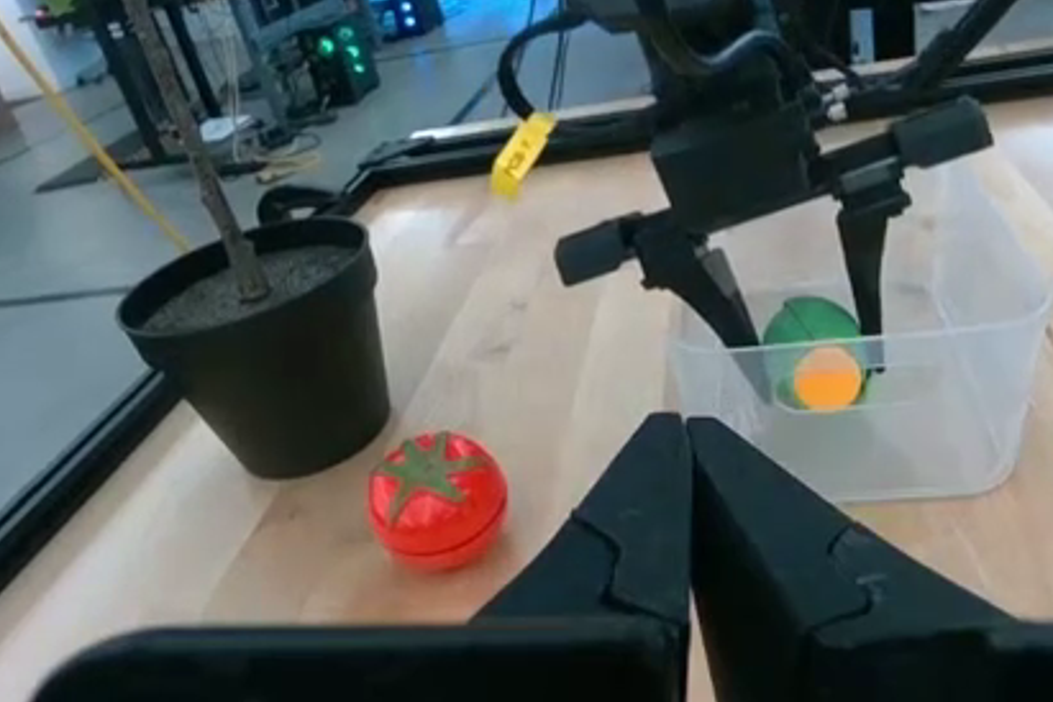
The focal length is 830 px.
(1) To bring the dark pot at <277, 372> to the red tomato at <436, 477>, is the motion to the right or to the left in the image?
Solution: right
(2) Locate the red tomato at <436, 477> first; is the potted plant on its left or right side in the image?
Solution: left
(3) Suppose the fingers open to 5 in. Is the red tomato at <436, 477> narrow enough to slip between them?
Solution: yes
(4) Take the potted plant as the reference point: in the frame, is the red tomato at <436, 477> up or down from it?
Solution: down
